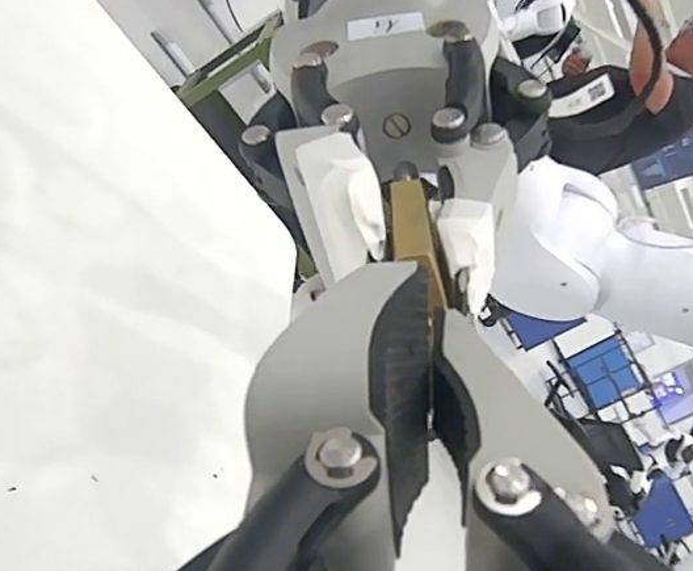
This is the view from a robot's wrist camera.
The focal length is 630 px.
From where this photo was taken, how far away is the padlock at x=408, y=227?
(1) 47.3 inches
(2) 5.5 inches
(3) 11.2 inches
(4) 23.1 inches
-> (2) 5.5 inches
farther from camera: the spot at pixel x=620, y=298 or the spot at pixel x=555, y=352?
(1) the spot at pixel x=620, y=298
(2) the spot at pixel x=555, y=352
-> (2) the spot at pixel x=555, y=352
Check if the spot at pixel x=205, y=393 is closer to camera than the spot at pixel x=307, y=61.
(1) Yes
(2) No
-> (2) No
